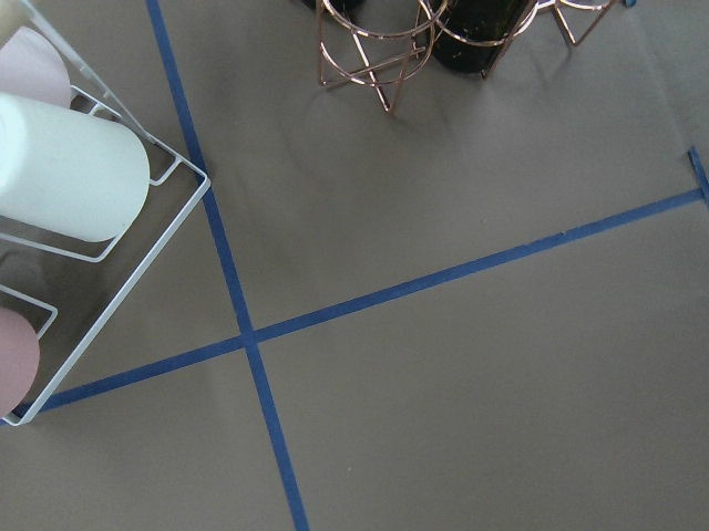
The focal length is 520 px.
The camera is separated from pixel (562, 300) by 16 inches.
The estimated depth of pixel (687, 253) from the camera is 17 inches.
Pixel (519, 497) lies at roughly 15 inches from the camera.
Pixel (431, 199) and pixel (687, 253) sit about 9 inches from each other.
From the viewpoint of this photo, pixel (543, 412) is 16 inches away.
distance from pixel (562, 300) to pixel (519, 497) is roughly 6 inches
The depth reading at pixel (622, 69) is 18 inches.
